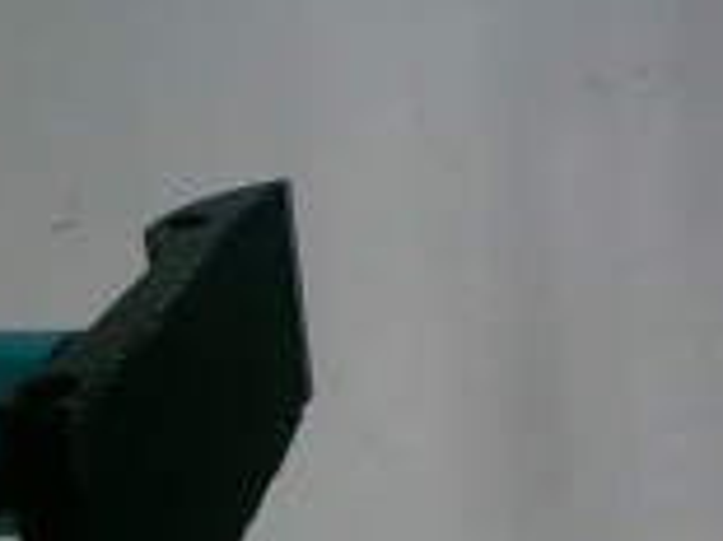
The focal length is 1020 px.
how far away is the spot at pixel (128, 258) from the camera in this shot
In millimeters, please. 230 mm
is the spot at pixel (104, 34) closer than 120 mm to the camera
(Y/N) N
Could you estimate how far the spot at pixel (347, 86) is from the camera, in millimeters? 222 mm
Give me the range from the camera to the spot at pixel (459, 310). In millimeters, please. 230 mm
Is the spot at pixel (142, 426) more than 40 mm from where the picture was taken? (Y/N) Y
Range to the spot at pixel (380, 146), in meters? 0.224 m
